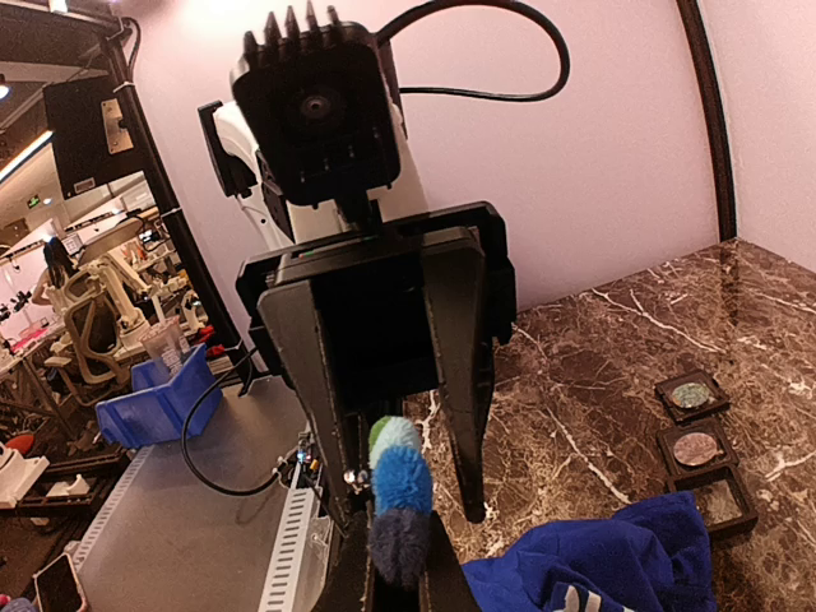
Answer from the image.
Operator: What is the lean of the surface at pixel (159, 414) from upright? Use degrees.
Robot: 0 degrees
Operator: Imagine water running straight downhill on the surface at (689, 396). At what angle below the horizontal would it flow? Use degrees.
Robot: 4 degrees
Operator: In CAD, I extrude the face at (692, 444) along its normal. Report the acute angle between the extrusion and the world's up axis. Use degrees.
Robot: 8 degrees
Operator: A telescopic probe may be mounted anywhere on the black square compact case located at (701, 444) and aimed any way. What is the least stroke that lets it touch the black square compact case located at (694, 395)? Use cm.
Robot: 1.4 centimeters
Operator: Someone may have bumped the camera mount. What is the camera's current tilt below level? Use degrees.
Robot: 23 degrees
